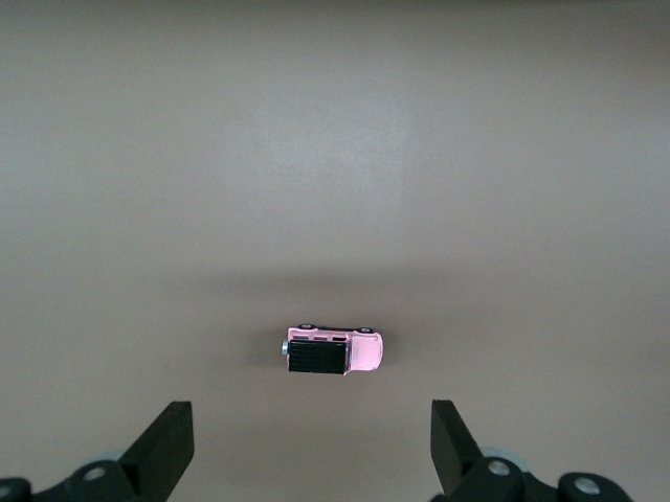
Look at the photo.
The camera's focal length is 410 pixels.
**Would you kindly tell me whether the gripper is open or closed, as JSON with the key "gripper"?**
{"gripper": "open"}

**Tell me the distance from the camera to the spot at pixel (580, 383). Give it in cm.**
Looking through the camera, the spot at pixel (580, 383) is about 56.7 cm away.

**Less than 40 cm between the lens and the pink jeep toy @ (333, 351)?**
No.

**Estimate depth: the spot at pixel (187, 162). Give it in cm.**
The image puts the spot at pixel (187, 162) at a depth of 52.9 cm.

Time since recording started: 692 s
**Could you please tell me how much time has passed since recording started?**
692 seconds

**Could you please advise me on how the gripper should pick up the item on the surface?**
Please grip it gently by its body, avoiding the wheels, so that it doesn't roll away or get scratched.

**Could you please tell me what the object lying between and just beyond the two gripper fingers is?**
It is a small pink toy car with a black roof.

